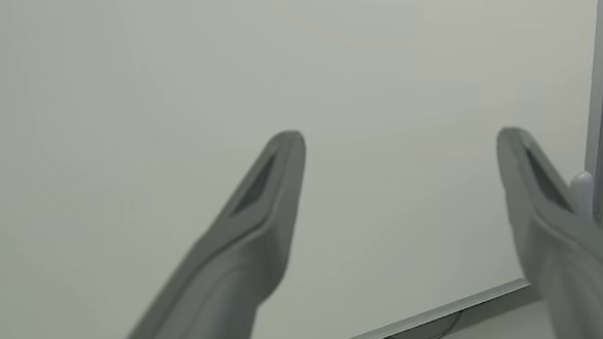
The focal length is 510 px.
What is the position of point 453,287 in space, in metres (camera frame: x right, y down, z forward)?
(0.226, 0.177, 0.741)

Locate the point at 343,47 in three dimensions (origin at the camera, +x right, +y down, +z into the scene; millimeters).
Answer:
(47, -138, 562)

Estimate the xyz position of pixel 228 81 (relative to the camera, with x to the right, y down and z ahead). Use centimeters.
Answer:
(-7.5, -9.4, 55.6)

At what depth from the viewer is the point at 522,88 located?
2.059 ft

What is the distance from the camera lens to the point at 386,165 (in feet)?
2.081

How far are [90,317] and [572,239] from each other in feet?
2.124

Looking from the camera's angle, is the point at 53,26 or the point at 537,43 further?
the point at 537,43

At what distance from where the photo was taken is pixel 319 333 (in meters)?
0.720

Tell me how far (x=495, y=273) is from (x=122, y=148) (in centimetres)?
54.2

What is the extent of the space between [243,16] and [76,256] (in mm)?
311

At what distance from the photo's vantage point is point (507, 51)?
1.972 ft

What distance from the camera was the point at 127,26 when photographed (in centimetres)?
51.7

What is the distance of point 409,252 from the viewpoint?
2.289 ft

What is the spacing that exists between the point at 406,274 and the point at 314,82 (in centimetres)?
31.3

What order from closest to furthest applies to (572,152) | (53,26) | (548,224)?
(548,224) → (53,26) → (572,152)

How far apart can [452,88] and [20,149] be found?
0.466 m

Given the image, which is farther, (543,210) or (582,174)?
(582,174)

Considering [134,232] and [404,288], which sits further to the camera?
[404,288]

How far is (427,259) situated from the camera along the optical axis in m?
0.708

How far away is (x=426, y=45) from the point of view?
57.8 cm

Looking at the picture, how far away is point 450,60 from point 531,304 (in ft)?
1.569

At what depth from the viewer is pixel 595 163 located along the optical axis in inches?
27.93

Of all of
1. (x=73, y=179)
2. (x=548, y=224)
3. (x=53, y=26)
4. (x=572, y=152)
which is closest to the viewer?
(x=548, y=224)
